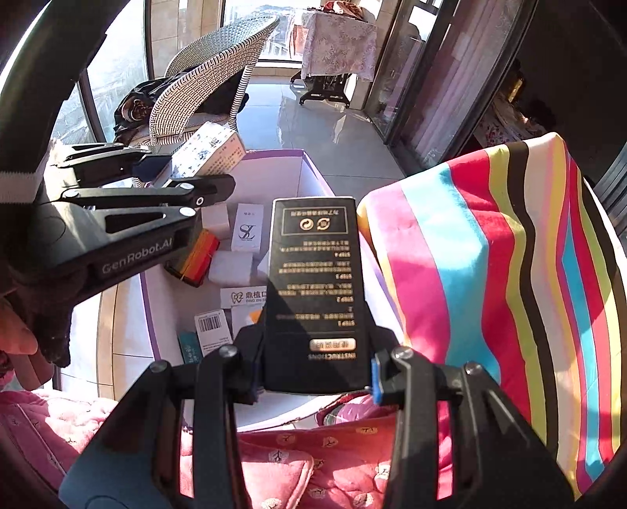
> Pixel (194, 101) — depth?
18 inches.
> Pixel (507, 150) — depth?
9 inches.
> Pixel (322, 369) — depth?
3 inches.
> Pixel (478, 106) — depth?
28 inches.
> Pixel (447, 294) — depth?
7 inches.
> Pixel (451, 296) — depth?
7 inches.
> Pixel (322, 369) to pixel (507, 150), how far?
13 inches.
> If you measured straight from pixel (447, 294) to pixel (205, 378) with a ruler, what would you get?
7 inches.
